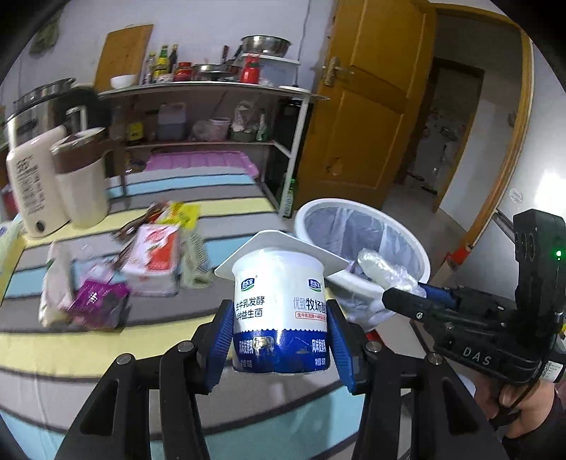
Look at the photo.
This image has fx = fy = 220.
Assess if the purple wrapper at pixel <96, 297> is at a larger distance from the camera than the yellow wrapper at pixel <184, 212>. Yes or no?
no

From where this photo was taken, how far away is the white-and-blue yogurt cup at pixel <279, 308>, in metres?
about 0.097 metres

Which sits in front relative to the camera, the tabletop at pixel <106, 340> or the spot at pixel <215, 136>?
the tabletop at pixel <106, 340>

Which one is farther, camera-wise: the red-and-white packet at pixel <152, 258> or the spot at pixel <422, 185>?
the spot at pixel <422, 185>

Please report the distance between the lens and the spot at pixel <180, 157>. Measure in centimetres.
about 96.4 centimetres

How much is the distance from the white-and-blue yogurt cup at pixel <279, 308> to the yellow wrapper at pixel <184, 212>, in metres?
about 0.229 metres

